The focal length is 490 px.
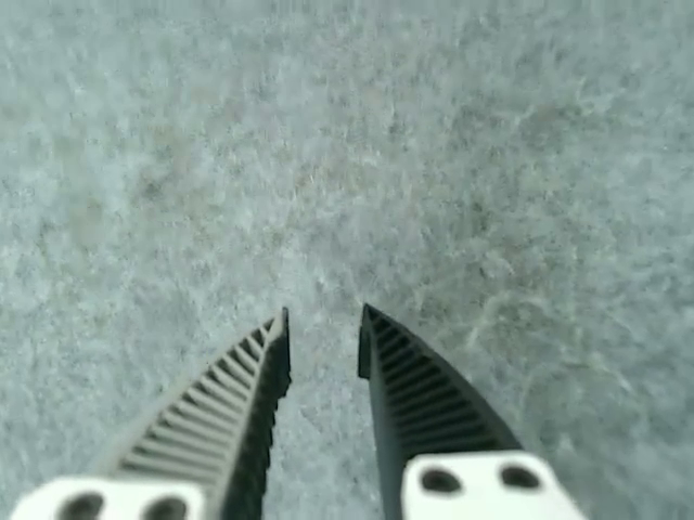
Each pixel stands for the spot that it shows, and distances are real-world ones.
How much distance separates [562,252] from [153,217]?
159mm

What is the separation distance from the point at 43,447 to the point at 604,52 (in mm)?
263

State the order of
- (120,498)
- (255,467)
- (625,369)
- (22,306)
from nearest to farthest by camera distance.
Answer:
(120,498)
(255,467)
(625,369)
(22,306)

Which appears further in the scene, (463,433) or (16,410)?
(16,410)

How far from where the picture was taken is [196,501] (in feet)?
0.227

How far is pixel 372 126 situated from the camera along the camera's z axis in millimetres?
195

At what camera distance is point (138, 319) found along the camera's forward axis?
19.3cm

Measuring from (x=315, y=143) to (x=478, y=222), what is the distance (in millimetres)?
72

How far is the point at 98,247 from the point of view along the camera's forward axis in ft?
0.657

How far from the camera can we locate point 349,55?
0.659 ft

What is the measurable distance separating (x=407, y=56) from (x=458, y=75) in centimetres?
2.2

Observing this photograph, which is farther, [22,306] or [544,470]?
[22,306]

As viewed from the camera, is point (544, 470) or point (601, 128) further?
point (601, 128)

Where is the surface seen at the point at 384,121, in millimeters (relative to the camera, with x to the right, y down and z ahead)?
(16, -56, 194)

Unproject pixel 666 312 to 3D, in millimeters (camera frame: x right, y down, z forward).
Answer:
(111, 17, 170)

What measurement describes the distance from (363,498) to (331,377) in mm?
43

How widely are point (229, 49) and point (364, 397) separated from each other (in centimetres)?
15.4

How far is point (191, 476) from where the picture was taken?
78 millimetres

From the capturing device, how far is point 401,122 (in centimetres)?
19.3

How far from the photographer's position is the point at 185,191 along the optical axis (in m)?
0.200

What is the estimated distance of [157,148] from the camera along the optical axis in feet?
0.672

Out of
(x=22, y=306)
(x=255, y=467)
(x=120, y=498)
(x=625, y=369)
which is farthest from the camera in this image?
(x=22, y=306)

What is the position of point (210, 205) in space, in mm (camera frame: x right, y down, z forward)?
(-54, -23, 198)
